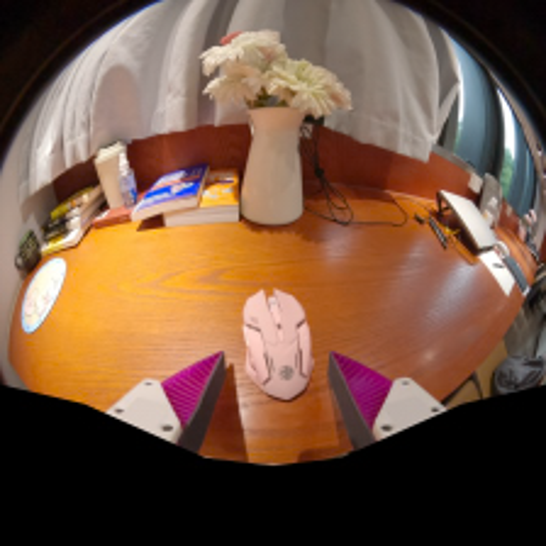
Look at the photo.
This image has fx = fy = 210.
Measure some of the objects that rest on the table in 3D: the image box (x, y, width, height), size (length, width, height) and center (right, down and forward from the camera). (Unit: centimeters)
- pink computer mouse: [244, 290, 70, 110]; [11.6, 6.3, 4.1]; [0.3, 6.9, 20.8] cm

